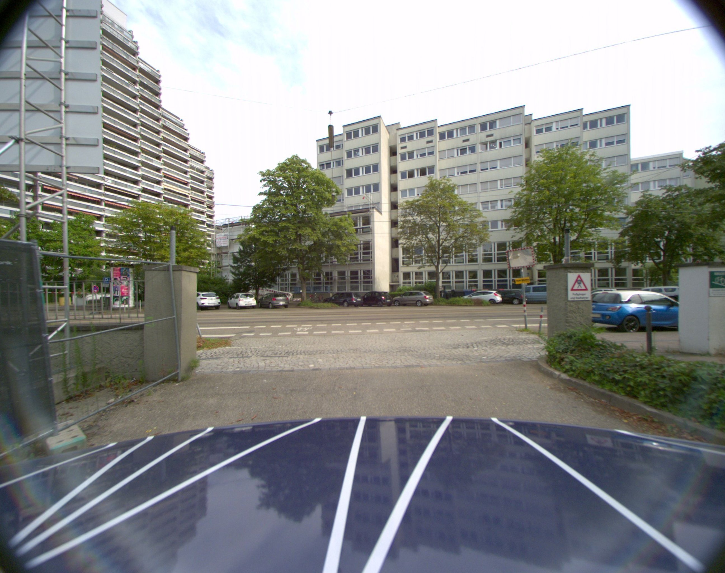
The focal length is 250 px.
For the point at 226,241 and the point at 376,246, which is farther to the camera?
the point at 226,241

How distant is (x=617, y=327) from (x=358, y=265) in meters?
25.7

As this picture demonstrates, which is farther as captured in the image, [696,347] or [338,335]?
[338,335]

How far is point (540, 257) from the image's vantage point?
30.1 m

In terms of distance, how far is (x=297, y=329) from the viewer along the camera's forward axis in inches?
461

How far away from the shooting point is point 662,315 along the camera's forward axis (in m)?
8.75

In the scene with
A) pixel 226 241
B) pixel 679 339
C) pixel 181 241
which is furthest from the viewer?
pixel 226 241

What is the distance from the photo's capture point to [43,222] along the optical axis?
32938 mm

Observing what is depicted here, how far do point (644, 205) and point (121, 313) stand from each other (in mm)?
41082

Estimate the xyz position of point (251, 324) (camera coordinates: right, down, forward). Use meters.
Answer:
(-5.75, 1.82, 13.02)

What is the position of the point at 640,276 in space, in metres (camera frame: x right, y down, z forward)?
(39.58, -1.82, 36.50)

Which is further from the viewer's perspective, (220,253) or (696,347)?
(220,253)

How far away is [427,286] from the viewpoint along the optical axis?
3120cm

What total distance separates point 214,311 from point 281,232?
9.01 m

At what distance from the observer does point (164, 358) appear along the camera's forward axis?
4.13 meters

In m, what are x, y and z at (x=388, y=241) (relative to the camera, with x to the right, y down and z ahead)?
(3.62, -7.13, 37.53)

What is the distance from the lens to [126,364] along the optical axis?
418cm

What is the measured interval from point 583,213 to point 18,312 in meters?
35.8

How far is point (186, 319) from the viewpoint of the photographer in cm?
448

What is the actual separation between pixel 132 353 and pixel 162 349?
537 mm

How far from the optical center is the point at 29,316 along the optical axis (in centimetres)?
240

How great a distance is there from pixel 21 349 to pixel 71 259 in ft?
153

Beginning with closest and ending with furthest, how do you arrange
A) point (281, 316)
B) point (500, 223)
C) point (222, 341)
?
point (222, 341) → point (281, 316) → point (500, 223)
